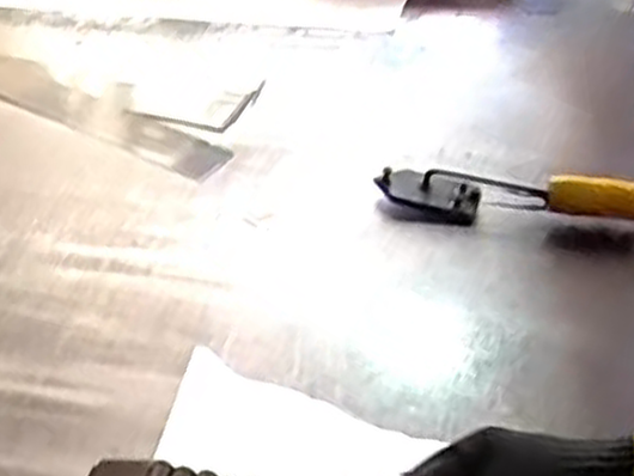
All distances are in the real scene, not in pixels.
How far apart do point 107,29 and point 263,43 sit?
0.753 ft

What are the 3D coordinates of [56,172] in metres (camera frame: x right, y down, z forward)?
(-0.295, -0.074, 1.051)

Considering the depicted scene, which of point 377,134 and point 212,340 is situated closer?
point 212,340

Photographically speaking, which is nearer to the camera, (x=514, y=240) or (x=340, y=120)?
(x=514, y=240)

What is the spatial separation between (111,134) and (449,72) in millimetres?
439

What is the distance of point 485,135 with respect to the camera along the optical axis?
110.2 centimetres

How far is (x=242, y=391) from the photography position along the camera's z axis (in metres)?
0.815

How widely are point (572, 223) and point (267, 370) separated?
35.7cm

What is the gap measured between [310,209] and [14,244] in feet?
1.047

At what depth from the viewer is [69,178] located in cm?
104.8

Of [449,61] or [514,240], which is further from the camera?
[449,61]

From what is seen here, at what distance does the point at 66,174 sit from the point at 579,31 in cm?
74.0

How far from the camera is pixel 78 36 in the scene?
1.341 m

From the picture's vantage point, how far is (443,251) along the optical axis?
3.110 feet

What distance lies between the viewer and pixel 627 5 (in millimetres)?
1398

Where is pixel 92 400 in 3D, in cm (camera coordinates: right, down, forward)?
(-19.5, 14.1, 81.4)

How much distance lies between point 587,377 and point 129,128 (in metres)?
0.611

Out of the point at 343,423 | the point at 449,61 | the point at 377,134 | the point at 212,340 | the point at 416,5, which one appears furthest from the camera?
the point at 416,5

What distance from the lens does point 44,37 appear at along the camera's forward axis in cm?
133.4

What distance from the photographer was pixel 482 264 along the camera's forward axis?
3.052 ft

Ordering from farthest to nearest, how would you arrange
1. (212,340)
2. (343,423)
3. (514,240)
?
(514,240) > (212,340) > (343,423)

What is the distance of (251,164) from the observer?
3.506 feet

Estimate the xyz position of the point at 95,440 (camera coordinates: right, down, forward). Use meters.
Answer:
(-0.186, 0.170, 0.784)
